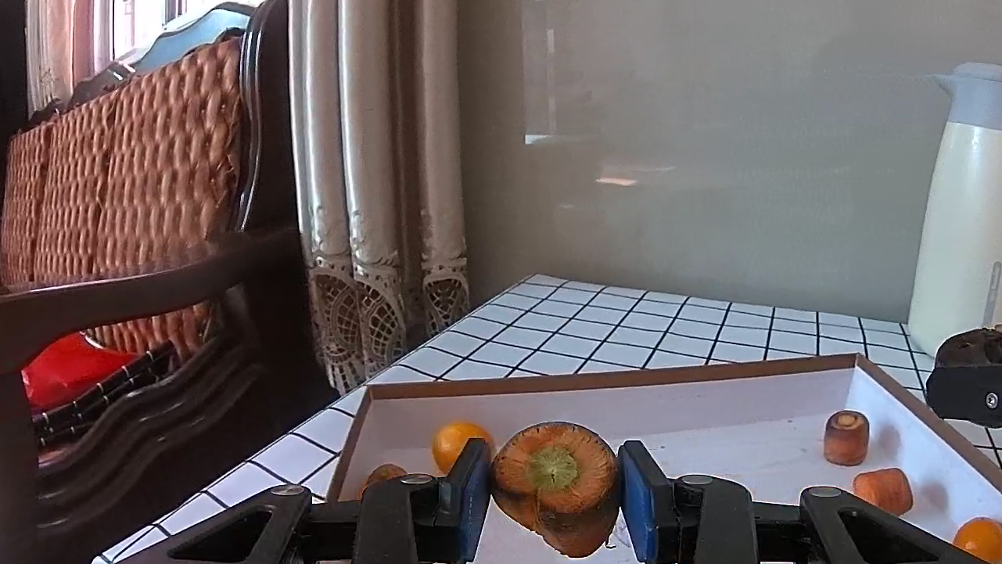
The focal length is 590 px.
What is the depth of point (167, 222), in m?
0.74
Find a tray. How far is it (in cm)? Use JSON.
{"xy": [749, 424], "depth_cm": 37.8}
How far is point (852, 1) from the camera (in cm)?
48.9
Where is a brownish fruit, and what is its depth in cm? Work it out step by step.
Location: (554, 477)
Endpoints: (506, 442), (615, 519)
Apparent size = sqrt((615 - 506)**2 + (519 - 442)**2) = 133 px
Physical size ~ 3.3 cm
Depth = focal length * physical size / apparent size = 590 * 3.3 / 133 = 14.6 cm
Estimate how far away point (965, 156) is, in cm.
40.0
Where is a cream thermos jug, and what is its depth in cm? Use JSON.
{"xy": [988, 212], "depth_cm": 39.0}
